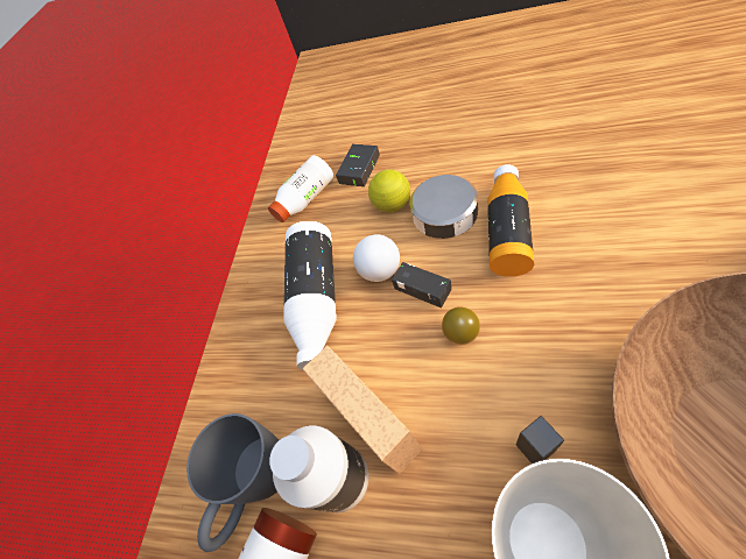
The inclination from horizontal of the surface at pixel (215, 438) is 87 degrees.
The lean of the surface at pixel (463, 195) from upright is 90 degrees.
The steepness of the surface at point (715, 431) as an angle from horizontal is 0 degrees.
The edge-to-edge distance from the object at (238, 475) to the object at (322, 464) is 0.6 in.
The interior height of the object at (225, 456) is 2.8 in.
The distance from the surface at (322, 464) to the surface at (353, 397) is 2.4 in.
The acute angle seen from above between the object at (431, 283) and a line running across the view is 31 degrees.
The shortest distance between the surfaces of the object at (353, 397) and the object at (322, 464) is 0.6 in.
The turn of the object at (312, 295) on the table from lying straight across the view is 84 degrees.
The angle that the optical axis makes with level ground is 55 degrees.
